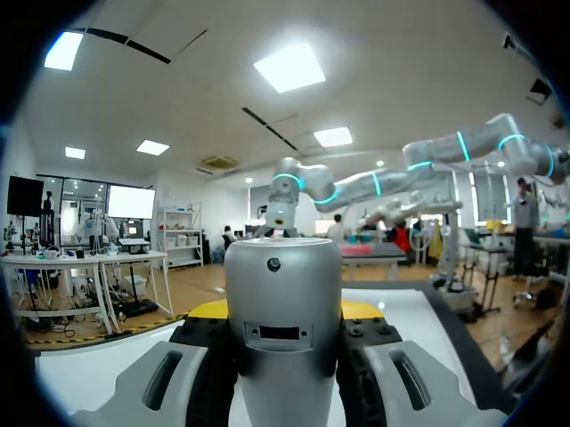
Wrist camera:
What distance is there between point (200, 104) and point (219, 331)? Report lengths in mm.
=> ~2739 millimetres.
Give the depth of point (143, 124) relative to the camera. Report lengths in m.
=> ~2.017 metres.
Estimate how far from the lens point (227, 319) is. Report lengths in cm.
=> ~7.8 centimetres.
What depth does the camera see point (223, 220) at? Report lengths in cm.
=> ~567.8 centimetres.
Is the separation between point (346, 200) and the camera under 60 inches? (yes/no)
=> Yes.
